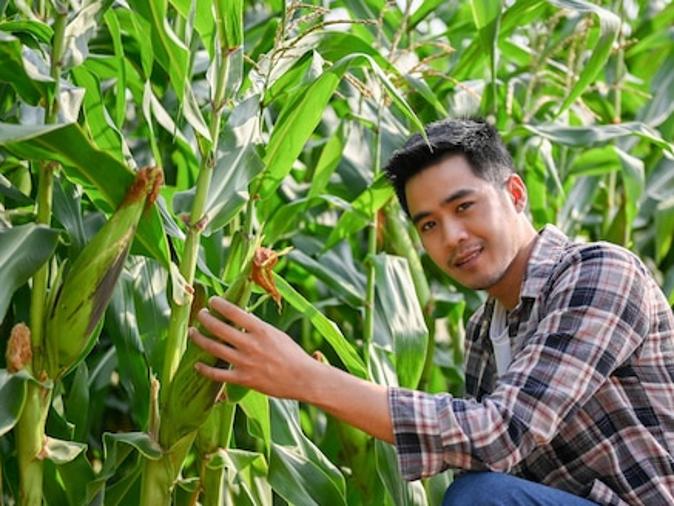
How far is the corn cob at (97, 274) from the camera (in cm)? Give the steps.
Edge pixels: (145, 167), (49, 379)
Real span ≈ 31.0 cm
Span in pixels = √((145 - 49)² + (379 - 167)²) = 233 px
Focal length ≈ 1140 px
Depth = focal length × real span / span in pixels = 1140 × 31.0 / 233 = 151.7 cm
